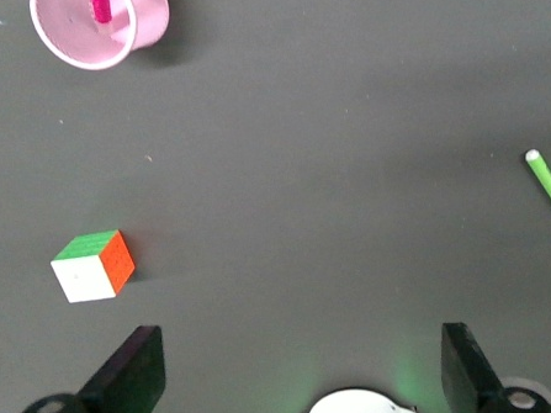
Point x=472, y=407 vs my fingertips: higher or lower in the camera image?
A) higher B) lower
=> B)
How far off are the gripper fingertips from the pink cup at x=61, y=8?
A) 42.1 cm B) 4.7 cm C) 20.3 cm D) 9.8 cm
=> A)
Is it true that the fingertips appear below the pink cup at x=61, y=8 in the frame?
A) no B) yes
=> B)
